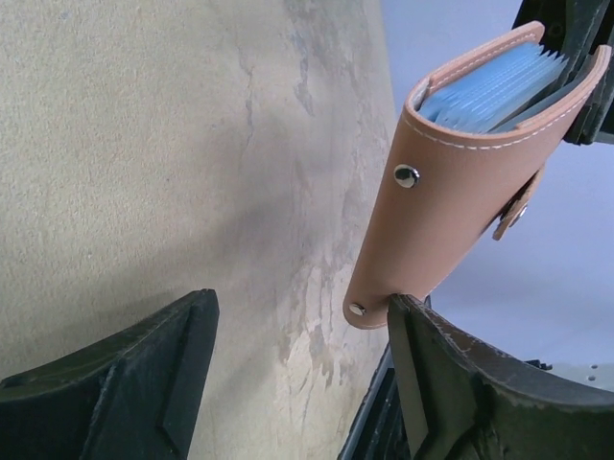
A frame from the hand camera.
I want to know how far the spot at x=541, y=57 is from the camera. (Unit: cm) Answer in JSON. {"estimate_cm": 12.1}
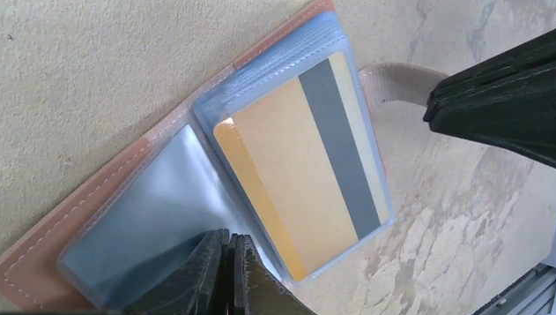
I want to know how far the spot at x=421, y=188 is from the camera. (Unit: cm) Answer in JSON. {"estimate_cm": 26.3}
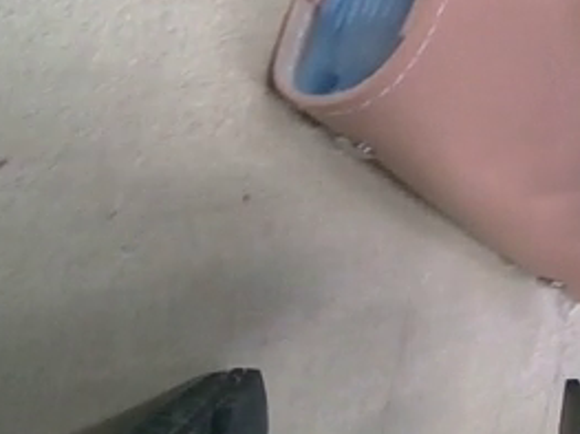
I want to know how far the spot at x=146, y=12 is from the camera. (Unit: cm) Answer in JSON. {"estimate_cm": 13.3}
